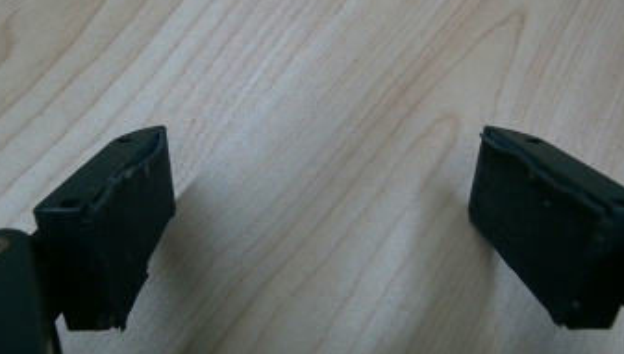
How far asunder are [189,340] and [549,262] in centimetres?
7.5

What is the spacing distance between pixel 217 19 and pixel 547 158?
0.330ft

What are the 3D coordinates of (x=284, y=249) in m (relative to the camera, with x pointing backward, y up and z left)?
(-0.099, -0.018, 0.007)

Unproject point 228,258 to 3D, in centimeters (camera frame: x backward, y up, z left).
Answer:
(-9.7, -2.0, 2.0)

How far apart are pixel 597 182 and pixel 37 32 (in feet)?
0.496

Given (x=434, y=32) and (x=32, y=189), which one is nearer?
(x=32, y=189)

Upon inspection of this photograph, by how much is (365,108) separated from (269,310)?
61 mm

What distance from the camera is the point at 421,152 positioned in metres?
0.111

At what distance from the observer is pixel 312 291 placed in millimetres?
95

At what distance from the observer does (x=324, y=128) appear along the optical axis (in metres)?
0.112

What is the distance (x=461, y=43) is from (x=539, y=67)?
0.079 feet

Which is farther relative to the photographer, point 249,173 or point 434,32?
point 434,32

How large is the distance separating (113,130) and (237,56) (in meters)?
0.042

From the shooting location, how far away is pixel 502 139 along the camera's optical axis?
8.6cm

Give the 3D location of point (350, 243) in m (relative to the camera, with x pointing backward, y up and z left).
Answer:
(-0.100, -0.016, -0.009)

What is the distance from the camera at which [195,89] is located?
115 mm

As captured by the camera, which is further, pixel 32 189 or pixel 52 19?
pixel 52 19

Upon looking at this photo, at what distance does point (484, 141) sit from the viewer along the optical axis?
8.9cm

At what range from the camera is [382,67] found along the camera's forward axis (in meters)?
0.121

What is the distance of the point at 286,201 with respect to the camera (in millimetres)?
104

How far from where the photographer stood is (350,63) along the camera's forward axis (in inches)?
4.78
